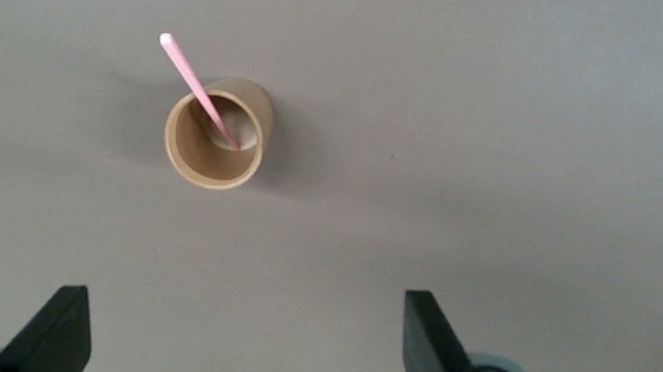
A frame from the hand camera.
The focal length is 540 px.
Query: With x growing to the right, is centre_x minus the tan cup at x=202, y=154's x less than zero? Return JSON.
Result: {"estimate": "no"}
Query: If someone blew on the tan cup at x=202, y=154 from the side facing the middle of the photo, which way would it drift in the image, right or left? Return JSON.
Result: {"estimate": "left"}
Query: Sweeping a ruler's edge bottom-to-top across the picture, which object does it meet first, the tan cup at x=202, y=154 or the pink chopstick at x=168, y=42? Return JSON.
Result: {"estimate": "the tan cup"}
